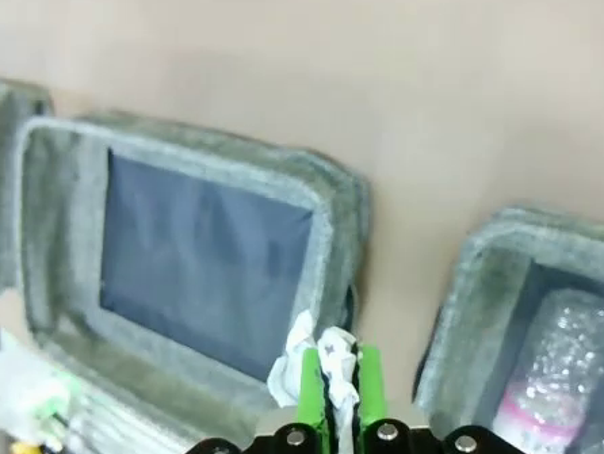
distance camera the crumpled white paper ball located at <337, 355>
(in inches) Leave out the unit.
5.4
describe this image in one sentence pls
A gripper with green fingers holds a crumpled white tissue or paper over grey fabric bins on a beige surface, with a clear, pink-banded bottle-like item in the right bin.
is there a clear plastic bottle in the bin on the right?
yes, looks like one
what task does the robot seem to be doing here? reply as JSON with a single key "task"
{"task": "sorting items into fabric bins"}
